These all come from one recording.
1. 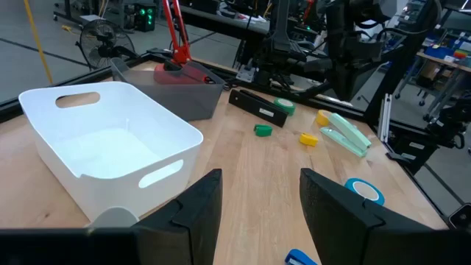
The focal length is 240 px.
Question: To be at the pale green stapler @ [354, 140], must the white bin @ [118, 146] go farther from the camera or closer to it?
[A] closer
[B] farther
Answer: [B] farther

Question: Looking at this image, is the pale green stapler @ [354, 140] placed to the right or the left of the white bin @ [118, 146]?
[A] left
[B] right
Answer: [B] right

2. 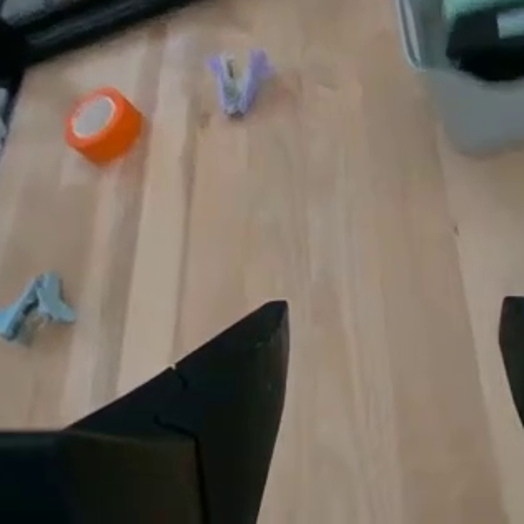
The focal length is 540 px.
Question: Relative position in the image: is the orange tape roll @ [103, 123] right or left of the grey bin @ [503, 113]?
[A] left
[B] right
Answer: [A] left

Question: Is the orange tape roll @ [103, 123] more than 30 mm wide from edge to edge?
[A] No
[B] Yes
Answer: [B] Yes

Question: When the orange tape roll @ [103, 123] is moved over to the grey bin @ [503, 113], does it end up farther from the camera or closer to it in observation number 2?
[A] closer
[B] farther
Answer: [A] closer

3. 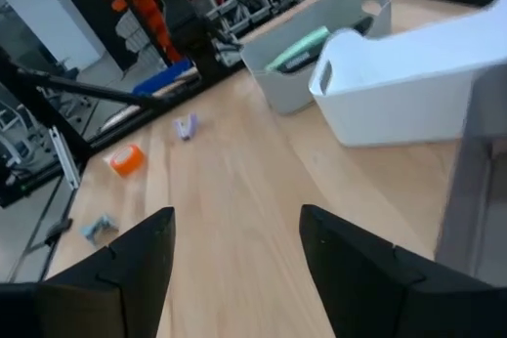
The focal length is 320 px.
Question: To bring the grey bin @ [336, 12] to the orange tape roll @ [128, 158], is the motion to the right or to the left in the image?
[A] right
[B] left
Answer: [B] left

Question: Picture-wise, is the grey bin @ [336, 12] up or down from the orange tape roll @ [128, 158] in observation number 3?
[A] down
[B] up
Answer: [B] up

